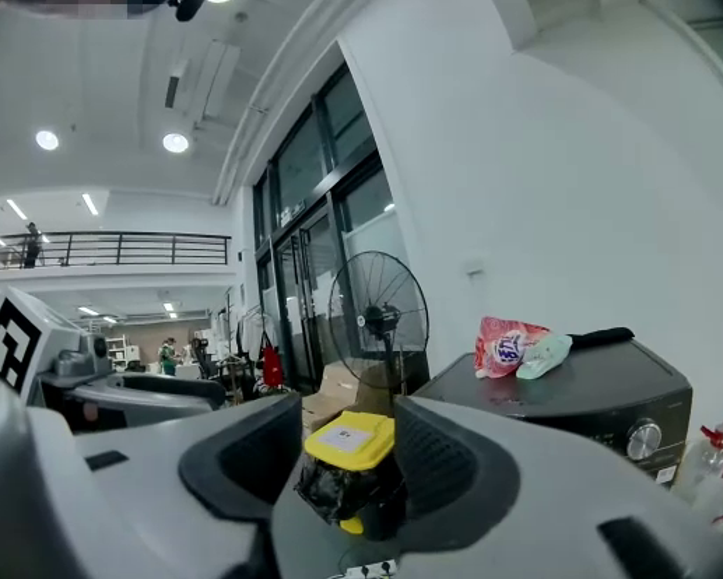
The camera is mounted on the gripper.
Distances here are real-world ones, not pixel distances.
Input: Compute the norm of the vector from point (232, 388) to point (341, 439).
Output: 9.0 feet
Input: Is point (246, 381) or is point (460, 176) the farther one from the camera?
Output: Point (246, 381)
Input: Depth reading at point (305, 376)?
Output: 9.3 feet
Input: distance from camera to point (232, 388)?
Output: 8.7 feet
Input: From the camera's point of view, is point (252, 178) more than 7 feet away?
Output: Yes
